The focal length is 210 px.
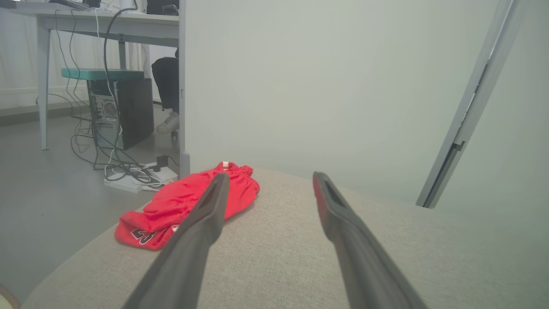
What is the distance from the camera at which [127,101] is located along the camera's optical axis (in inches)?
58.05

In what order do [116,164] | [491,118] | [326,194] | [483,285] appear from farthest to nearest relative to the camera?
[116,164]
[491,118]
[483,285]
[326,194]

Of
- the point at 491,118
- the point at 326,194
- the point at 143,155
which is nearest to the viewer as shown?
the point at 326,194

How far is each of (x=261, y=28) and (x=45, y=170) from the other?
1.437 meters

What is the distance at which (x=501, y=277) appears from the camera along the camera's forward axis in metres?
0.295

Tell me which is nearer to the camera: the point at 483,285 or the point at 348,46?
the point at 483,285

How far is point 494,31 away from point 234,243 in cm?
89.3

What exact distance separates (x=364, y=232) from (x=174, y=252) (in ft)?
0.198

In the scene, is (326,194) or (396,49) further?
(396,49)

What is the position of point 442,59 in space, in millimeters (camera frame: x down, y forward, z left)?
(-280, 633, -521)

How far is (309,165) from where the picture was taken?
33.14 inches

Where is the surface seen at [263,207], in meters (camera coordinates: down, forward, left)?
(0.107, 0.399, 0.019)

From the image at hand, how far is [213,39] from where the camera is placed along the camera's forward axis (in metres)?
0.783

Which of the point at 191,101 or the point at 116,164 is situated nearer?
the point at 191,101

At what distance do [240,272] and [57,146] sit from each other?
1.885 m

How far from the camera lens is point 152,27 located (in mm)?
813

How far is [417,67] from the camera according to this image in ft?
2.153

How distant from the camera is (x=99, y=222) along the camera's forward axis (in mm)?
847

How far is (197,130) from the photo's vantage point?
3.053 feet

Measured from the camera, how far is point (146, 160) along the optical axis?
141.8 centimetres

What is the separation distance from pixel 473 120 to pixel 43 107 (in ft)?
7.184

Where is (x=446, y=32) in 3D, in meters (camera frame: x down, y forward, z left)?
(-0.351, 0.609, -0.518)

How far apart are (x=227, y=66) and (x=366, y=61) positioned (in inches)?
19.48
